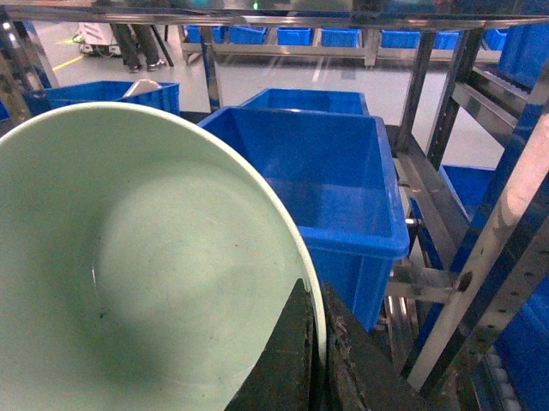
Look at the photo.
distance from the spot at x=250, y=295 to the spot at x=407, y=235, in inches? No need to be exact. Leave out the unit.
11
Is the spot at x=215, y=78 more remote from the camera than the spot at x=171, y=250? True or false?
True.
Quick one: depth of the spot at x=250, y=295, in inches? No need to be exact. Leave out the unit.
5
Which has more distance from the camera: the spot at x=407, y=235 or the spot at x=96, y=285?
spot at x=407, y=235
